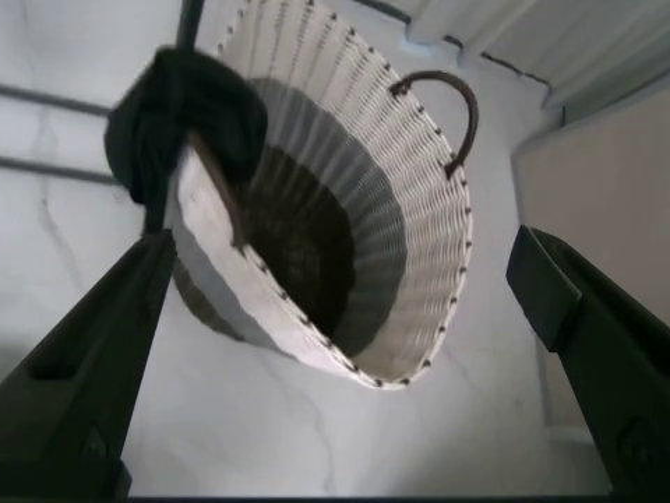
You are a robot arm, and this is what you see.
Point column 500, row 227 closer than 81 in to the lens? yes
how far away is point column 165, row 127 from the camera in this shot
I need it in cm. about 44.5 cm
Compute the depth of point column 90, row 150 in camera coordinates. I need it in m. about 0.843 m
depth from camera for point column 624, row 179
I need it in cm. about 111.1 cm
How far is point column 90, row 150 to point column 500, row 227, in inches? about 41.5 in
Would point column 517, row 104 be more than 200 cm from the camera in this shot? no
